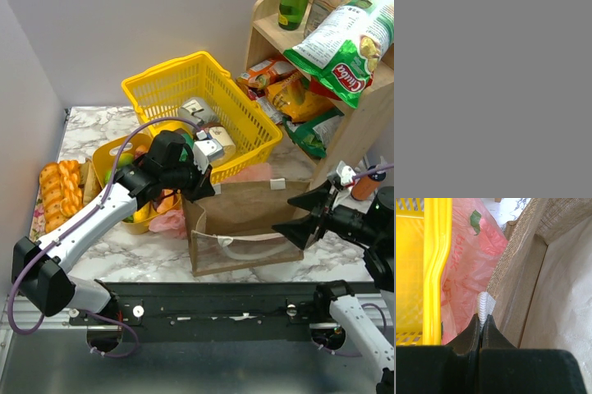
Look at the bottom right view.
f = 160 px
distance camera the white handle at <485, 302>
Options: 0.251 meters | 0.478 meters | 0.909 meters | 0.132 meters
0.132 meters
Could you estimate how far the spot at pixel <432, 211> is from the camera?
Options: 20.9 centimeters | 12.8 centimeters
12.8 centimeters
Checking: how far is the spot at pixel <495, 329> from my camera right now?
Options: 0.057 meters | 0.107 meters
0.107 meters
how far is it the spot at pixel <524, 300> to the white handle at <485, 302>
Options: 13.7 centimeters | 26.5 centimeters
26.5 centimeters
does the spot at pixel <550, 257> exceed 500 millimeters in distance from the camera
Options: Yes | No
No
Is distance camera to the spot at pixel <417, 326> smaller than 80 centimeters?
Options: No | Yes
Yes
